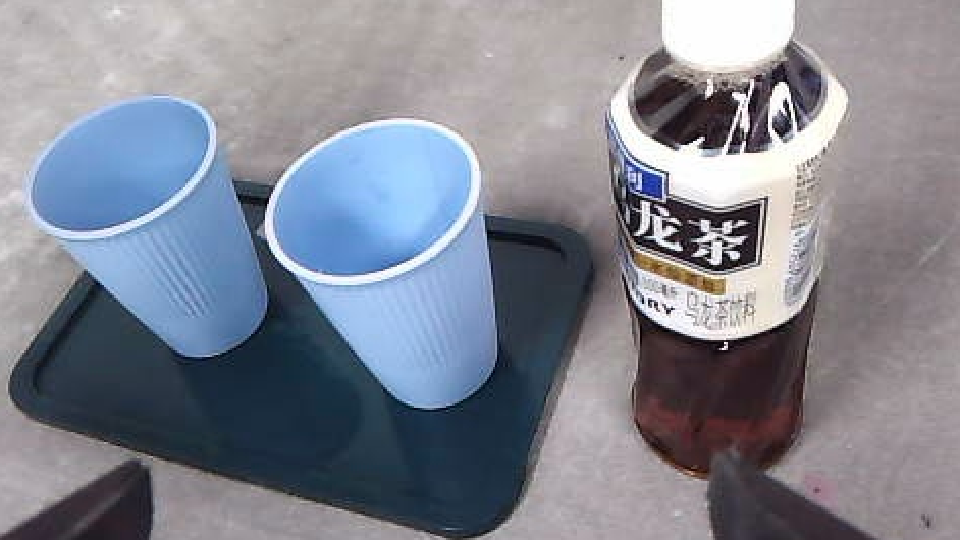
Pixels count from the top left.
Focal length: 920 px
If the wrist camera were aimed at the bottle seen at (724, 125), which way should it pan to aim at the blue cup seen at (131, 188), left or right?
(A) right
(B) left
(B) left
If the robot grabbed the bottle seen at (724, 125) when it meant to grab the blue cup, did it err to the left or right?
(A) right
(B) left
(A) right
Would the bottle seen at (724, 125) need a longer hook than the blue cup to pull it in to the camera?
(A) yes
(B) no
(B) no
